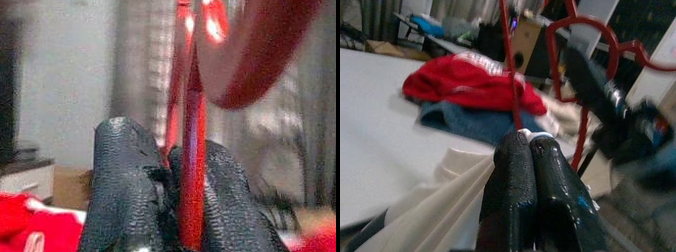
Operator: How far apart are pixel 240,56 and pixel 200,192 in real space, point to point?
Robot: 2.3 centimeters
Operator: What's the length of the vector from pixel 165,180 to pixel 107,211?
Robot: 1.3 centimeters
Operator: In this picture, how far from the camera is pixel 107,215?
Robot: 6.3 centimeters
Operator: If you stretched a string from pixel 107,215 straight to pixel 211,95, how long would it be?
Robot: 2.4 centimeters
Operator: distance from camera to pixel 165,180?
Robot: 7.2 centimeters
